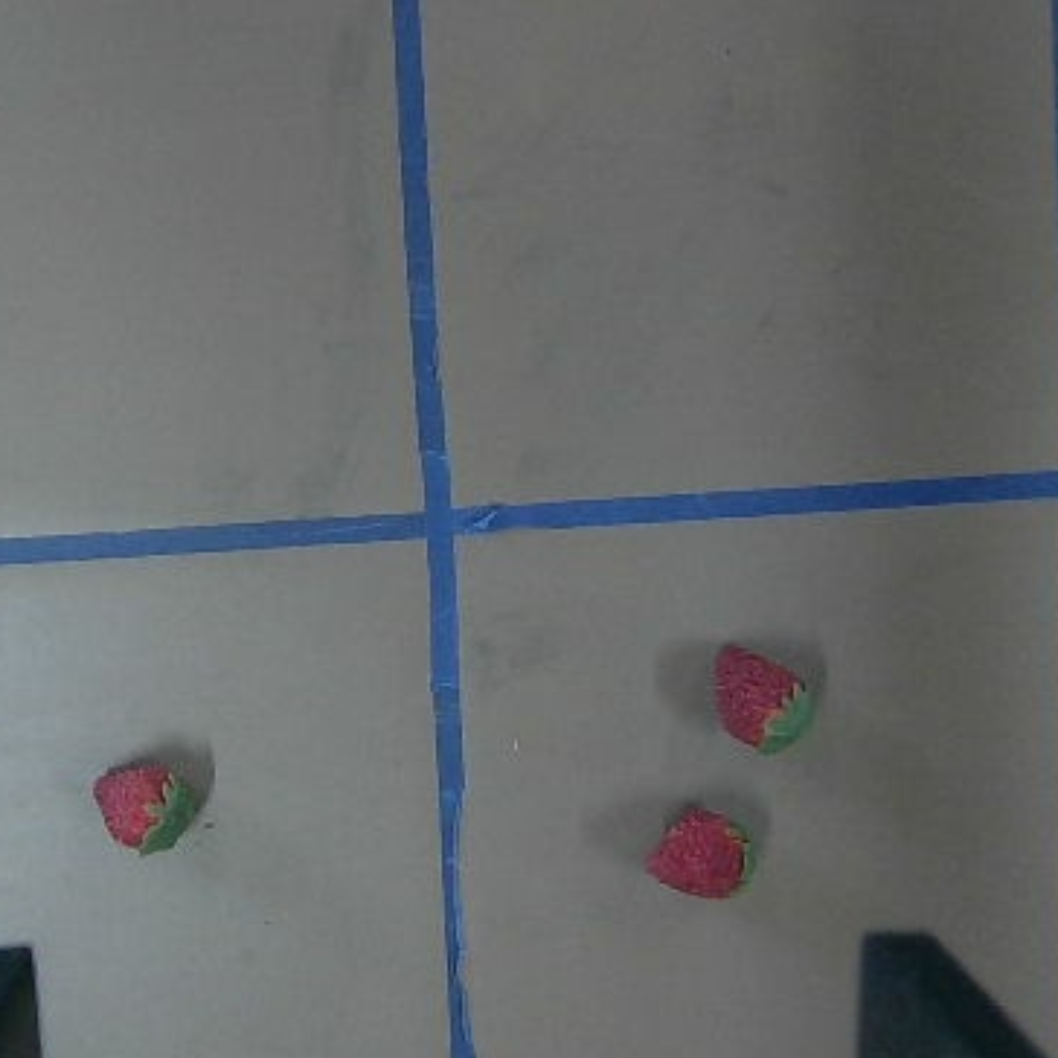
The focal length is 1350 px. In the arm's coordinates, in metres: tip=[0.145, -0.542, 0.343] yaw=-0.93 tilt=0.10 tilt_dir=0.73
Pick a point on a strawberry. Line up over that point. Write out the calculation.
Strawberry: pixel (143, 800)
Where the gripper would land: (391, 634)
Error right in the picture: about -0.090 m
Error up in the picture: about -0.055 m
Picture right, in the arm's axes = (cos(yaw), sin(yaw)) = (cos(-0.93), sin(-0.93)) = (0.598, -0.802)
Picture up, in the arm's axes = (-sin(yaw), cos(yaw)) = (0.802, 0.598)
Move = error right * picture right + error up * picture up = -0.090 * (0.598, -0.802) + (-0.055) * (0.802, 0.598) = (-0.098, 0.039) m
Goal = tip + move = (0.145, -0.542) + (-0.098, 0.039) = (0.047, -0.503) m
Distance to move = sqrt((-0.098)^2 + 0.039^2) = 0.105 m
Lined up before the move (within 0.02 m)? 0.105 >= 0.02, so no
